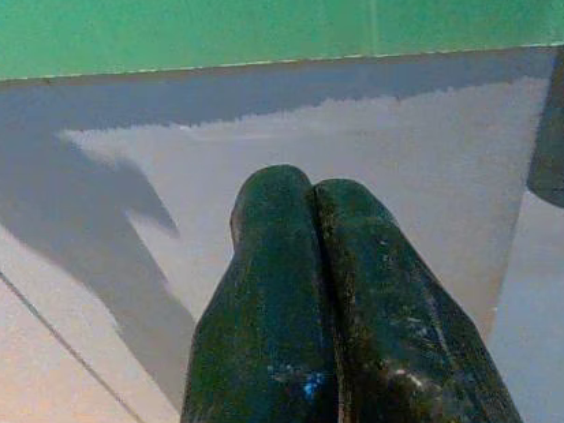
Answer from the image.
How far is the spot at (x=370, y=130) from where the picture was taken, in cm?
About 26 centimetres from the camera.
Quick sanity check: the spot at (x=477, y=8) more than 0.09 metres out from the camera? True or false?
True.
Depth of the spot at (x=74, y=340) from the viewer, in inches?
It's roughly 20 inches from the lens.
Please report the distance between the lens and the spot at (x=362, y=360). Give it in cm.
About 6 centimetres.
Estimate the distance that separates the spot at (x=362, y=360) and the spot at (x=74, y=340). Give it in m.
Just about 0.49 metres.
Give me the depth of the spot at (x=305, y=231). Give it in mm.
Estimated at 77 millimetres.
